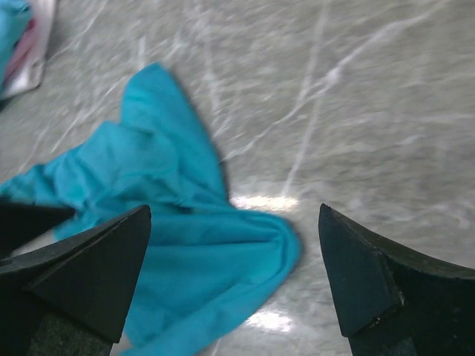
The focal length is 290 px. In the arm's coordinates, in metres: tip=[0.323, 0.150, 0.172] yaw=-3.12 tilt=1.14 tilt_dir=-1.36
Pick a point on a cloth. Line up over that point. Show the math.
Cloth: pixel (218, 259)
Going straight down, the gripper lands at: (300, 228)
Offset right in the image ≈ -0.077 m
Offset up in the image ≈ -0.029 m
Image right, in the arm's axes = (cos(yaw), sin(yaw)) = (cos(-3.12), sin(-3.12)) = (-1.000, -0.022)
Image up, in the arm's axes = (-sin(yaw), cos(yaw)) = (0.022, -1.000)
Move = offset right × image right + offset up × image up = -0.077 × (-1.000, -0.022) + (-0.029) × (0.022, -1.000) = (0.076, 0.031) m
Goal = tip + move = (0.323, 0.150) + (0.076, 0.031) = (0.399, 0.181) m
Length of the move = √(0.076² + 0.031²) = 0.082 m
Already lined up (within 0.02 m)? 0.082 ≥ 0.02, so no
